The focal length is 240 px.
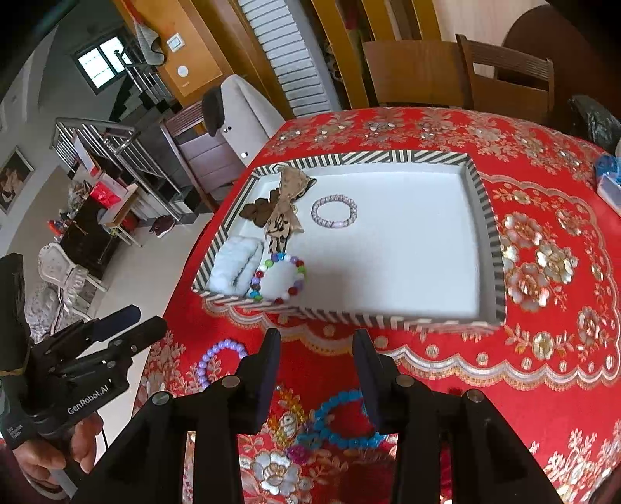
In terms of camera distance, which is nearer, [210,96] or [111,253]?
[210,96]

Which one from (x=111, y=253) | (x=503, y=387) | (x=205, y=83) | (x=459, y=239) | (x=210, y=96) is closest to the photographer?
(x=503, y=387)

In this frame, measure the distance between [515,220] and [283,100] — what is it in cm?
105.8

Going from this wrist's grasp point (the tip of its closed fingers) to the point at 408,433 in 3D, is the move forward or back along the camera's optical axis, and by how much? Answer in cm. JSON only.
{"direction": "back", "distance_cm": 7.7}

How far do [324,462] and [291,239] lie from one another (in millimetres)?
253

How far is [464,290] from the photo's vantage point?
197mm

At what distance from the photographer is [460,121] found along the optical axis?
335 mm

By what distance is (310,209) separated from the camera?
315mm

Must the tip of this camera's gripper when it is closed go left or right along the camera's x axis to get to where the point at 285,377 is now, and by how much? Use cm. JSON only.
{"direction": "left", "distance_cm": 2.8}

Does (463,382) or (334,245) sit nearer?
(463,382)

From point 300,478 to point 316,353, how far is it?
0.417 ft

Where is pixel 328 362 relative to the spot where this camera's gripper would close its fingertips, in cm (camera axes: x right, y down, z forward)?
(1.3, 4.4, 8.2)

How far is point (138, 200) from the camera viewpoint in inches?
78.82

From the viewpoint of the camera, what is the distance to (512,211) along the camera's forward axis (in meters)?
0.217

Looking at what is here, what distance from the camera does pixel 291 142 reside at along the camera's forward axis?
1.485 ft

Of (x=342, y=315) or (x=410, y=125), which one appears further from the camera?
(x=410, y=125)

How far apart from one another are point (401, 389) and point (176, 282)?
5.932ft

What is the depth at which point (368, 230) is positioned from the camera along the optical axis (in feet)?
0.877

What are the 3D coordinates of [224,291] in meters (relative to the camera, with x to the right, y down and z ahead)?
(-0.096, 0.018, 0.248)

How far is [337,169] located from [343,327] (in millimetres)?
227

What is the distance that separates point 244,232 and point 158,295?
1659mm

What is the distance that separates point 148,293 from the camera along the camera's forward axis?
163.1cm

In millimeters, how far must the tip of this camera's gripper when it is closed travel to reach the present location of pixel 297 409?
111

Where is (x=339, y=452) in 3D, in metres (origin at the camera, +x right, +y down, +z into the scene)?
(0.023, 0.153, 0.165)

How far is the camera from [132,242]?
2.212 m

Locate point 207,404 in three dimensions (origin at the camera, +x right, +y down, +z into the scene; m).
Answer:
(-0.034, 0.041, 0.063)

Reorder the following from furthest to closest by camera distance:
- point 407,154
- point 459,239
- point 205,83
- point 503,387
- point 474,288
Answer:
point 205,83
point 407,154
point 459,239
point 474,288
point 503,387
